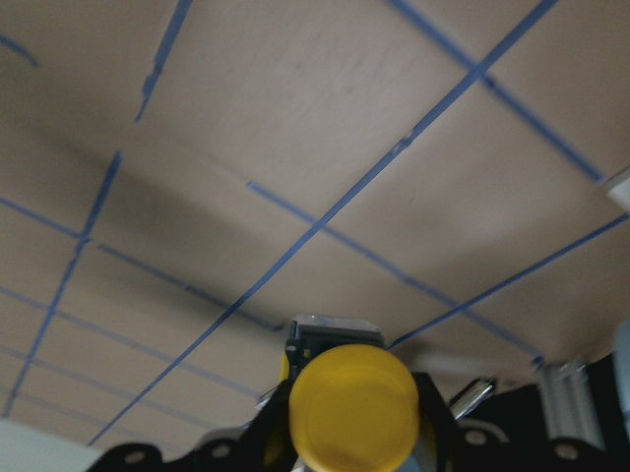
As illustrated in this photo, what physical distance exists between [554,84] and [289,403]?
0.384m

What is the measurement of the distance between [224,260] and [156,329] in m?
0.244

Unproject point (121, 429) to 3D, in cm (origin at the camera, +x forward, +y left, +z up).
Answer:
(111.3, 48.9, -48.2)

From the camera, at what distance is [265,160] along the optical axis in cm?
48.8

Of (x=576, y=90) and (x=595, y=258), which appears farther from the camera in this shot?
(x=595, y=258)

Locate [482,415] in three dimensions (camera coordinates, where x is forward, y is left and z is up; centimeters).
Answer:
(80.8, -28.8, -32.5)

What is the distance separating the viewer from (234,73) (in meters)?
0.421

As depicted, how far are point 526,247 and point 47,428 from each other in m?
1.228

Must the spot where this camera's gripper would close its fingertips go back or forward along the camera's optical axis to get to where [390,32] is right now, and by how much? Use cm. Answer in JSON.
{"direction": "forward", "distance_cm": 22.0}

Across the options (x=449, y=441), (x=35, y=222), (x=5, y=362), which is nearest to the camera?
(x=449, y=441)

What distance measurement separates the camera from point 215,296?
67.6 centimetres

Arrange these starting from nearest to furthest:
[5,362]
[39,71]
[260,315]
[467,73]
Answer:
[467,73] → [39,71] → [260,315] → [5,362]

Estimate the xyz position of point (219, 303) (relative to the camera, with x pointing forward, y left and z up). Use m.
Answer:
(0.687, 0.154, -0.106)

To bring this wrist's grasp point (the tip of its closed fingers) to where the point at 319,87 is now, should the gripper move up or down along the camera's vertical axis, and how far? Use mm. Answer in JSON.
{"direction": "up", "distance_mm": 195}

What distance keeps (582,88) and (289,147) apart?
0.274 metres

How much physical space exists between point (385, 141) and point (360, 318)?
31.1cm

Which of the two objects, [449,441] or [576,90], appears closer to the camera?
[449,441]

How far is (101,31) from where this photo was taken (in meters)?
0.405

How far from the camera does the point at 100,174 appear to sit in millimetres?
528

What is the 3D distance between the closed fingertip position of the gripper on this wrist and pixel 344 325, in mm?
54

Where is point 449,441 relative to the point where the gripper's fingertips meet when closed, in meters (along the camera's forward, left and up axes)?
(-0.046, -0.021, 0.008)

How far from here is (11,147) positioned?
512 mm

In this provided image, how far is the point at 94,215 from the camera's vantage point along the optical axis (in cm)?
57.9

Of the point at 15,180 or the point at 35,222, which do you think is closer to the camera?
the point at 15,180

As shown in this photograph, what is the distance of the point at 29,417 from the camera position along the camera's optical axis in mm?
1123

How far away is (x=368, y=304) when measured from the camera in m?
0.650

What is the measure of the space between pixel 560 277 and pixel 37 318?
0.816 metres
